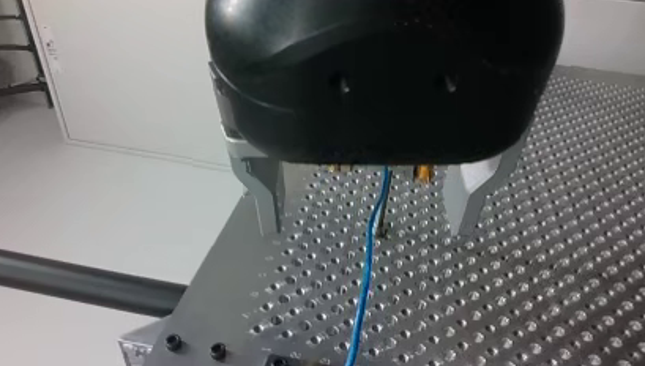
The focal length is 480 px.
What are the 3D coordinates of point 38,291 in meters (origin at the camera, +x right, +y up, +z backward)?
(-0.235, -0.089, -0.399)

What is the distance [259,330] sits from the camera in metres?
0.33

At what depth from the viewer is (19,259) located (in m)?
0.40

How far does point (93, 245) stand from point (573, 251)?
1.28 m

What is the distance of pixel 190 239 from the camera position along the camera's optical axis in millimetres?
1406

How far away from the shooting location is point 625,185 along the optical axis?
0.51 meters

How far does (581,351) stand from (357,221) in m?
0.20

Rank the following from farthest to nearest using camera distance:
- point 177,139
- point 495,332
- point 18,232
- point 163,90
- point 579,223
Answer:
point 177,139 > point 163,90 > point 18,232 > point 579,223 > point 495,332

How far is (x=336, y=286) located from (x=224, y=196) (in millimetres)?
1254

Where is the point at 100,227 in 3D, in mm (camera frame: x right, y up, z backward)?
(-650, -132, -1415)

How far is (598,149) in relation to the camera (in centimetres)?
57.8

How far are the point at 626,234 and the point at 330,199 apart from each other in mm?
279

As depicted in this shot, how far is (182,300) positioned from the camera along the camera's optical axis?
0.35 meters

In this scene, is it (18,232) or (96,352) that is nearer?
(96,352)

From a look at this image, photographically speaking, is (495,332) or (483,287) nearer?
(495,332)

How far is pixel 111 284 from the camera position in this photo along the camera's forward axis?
392mm

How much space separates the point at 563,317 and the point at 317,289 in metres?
0.19

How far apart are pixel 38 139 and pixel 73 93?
0.923 ft

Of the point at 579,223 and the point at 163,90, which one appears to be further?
the point at 163,90

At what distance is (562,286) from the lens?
1.261ft

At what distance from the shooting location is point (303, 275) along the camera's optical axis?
1.237ft

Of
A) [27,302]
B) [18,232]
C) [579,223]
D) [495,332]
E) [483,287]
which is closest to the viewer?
[495,332]

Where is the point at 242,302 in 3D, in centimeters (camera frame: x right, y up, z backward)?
(-5.9, -8.7, -34.9)
